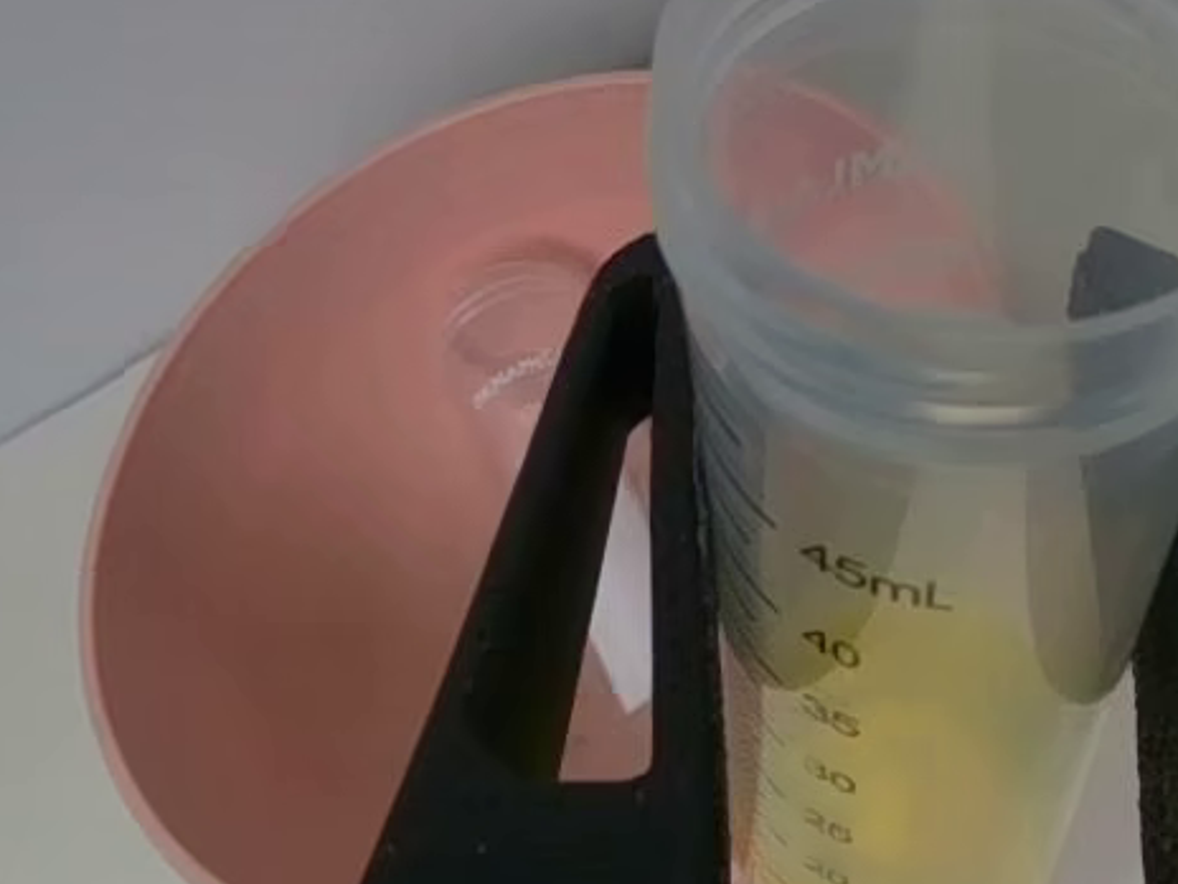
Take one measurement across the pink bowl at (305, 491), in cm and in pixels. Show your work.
True size ≈ 13.4 cm
Edge pixels: (158, 845), (485, 101)
Apparent size = √((485 - 158)² + (845 - 101)²) = 813 px
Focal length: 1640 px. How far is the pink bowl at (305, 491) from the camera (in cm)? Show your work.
Depth = focal length × true size / apparent size = 1640 × 13.4 / 813 = 27.0 cm
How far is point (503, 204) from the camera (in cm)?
30.3
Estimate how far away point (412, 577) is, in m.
0.308
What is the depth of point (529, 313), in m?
0.306
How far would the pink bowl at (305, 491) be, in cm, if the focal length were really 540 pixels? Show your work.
Depth = focal length × true size / apparent size = 540 × 13.4 / 813 = 8.9 cm
